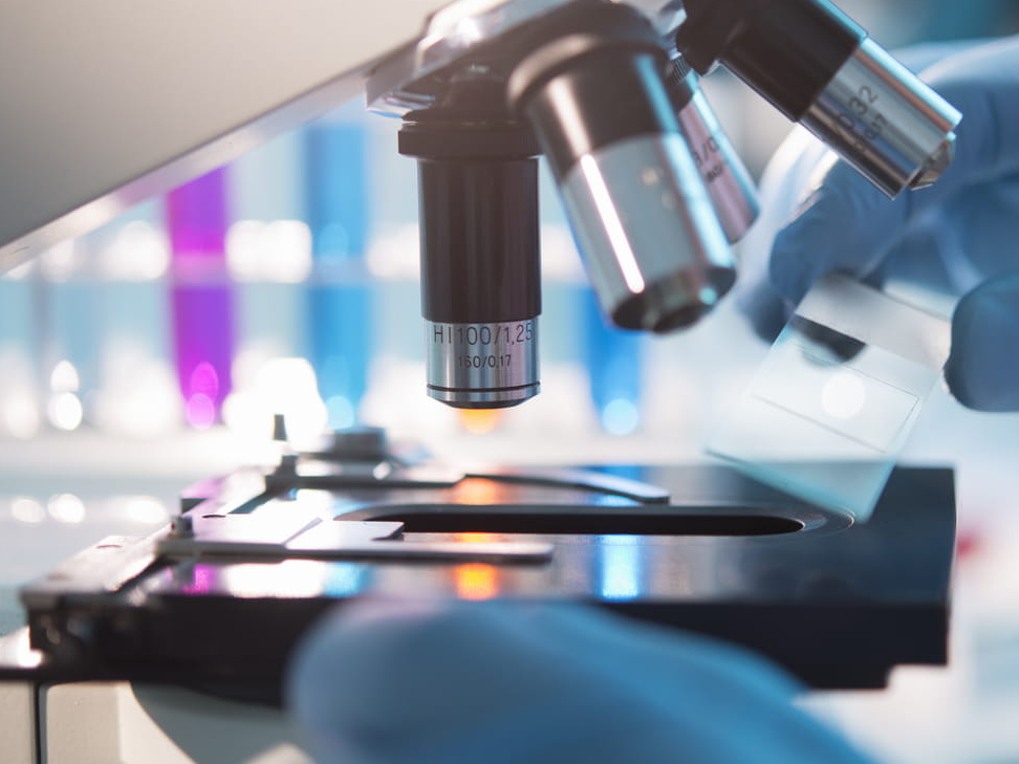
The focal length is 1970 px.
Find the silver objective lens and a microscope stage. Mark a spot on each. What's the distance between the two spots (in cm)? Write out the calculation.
Silver objective lens: at (625, 167), depth ~ 23.4 cm
Microscope stage: at (495, 551), depth ~ 27.8 cm
Offset in the image plane ~ 5.3 cm
Depth offset = 27.8 - 23.4 = 4.4 cm
Distance = sqrt(offset in the image plane**2 + depth offset**2) = sqrt(5.3**2 + 4.4**2) = 6.9 cm
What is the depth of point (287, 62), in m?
0.251
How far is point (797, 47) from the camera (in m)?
0.259
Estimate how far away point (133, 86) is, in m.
0.253
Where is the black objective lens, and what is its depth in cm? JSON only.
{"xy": [478, 247], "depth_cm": 28.0}
